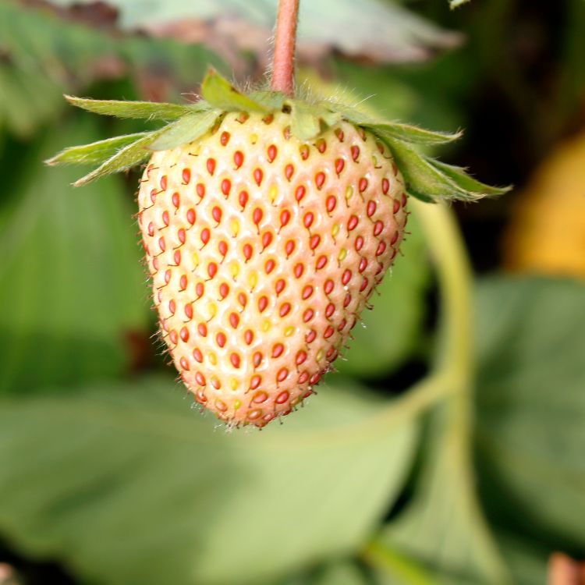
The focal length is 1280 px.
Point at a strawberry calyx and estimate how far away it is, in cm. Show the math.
Location: (268, 103)
Edge pixels: (65, 97), (508, 187)
Apparent size = sqrt((508 - 65)**2 + (187 - 97)**2) = 452 px
Real size ~ 4.8 cm
Distance = focal length * real size / apparent size = 1280 * 4.8 / 452 = 13.6 cm
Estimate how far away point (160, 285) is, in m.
0.14
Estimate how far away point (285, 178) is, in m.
0.14
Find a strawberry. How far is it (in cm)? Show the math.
Location: (267, 233)
Edge pixels: (210, 408), (307, 102)
Apparent size = sqrt((307 - 210)**2 + (408 - 102)**2) = 321 px
Real size ~ 3.4 cm
Distance = focal length * real size / apparent size = 1280 * 3.4 / 321 = 13.6 cm
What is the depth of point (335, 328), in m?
0.14
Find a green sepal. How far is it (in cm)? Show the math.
Location: (133, 108)
Edge pixels: (69, 103), (207, 104)
Apparent size = sqrt((207 - 69)**2 + (104 - 103)**2) = 138 px
Real size ~ 1.4 cm
Distance = focal length * real size / apparent size = 1280 * 1.4 / 138 = 13.0 cm
